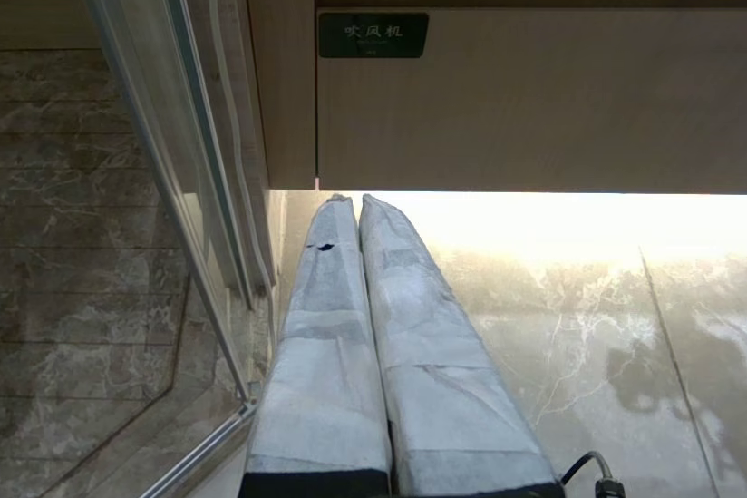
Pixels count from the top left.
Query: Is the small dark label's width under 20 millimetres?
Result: No
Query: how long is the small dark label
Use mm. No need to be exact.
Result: 93
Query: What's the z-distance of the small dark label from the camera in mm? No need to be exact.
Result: 511
